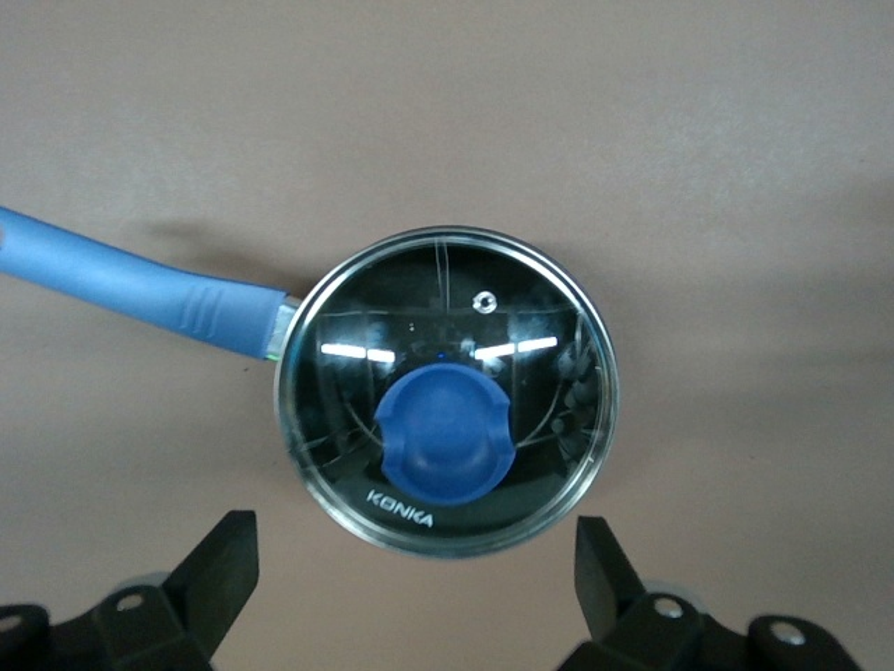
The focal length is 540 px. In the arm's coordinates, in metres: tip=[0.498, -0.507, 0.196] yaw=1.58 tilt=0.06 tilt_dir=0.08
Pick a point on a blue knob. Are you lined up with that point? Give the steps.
Blue knob: pixel (444, 432)
Going straight down, the gripper lands at: (426, 462)
Offset right in the image ≈ 0.008 m
Offset up in the image ≈ 0.013 m
Image right, in the arm's axes = (cos(yaw), sin(yaw)) = (cos(1.58), sin(1.58)) = (-0.009, 1.000)
Image up, in the arm's axes = (-sin(yaw), cos(yaw)) = (-1.000, -0.009)
Move = offset right · image right + offset up · image up = 0.008 · (-0.009, 1.000) + 0.013 · (-1.000, -0.009) = (-0.013, 0.008) m
Target = tip + move = (0.498, -0.507) + (-0.013, 0.008) = (0.485, -0.499) m
Distance to move = √((-0.013)² + 0.008²) = 0.015 m
Lined up (within 0.02 m)? 0.015 < 0.02, so yes
